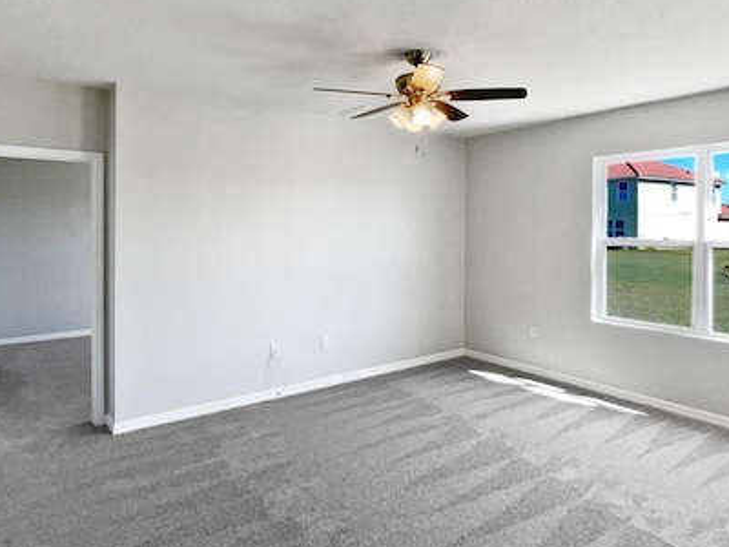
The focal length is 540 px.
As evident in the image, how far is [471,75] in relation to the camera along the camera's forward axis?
3.61m

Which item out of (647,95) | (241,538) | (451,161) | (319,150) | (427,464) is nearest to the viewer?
(241,538)

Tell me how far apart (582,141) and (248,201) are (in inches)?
120

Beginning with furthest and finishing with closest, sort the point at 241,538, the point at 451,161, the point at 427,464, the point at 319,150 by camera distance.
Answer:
the point at 451,161
the point at 319,150
the point at 427,464
the point at 241,538

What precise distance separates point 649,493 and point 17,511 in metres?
3.44

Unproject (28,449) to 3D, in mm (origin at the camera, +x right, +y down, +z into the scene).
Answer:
(-2258, 1192, 3808)

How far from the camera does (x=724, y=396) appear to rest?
3879mm

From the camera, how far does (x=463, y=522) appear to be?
271 cm

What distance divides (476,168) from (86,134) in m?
3.76

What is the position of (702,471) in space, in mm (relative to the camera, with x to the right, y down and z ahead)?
(2083, 1215, 3163)

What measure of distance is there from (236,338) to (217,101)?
1925 millimetres

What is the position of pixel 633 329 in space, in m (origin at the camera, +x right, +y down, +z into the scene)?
(2.32, 0.48, 4.49)

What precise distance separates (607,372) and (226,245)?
3506mm

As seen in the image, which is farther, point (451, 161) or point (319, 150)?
point (451, 161)

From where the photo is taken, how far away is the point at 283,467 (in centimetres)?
341

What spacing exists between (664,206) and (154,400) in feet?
14.5

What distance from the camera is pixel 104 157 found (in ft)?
13.9

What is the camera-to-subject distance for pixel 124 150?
4.08 m

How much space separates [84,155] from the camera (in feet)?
13.7

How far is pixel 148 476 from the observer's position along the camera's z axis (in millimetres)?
3343

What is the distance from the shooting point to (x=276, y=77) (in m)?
3.74

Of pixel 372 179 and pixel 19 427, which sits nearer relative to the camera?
pixel 19 427

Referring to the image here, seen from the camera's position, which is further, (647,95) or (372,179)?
(372,179)
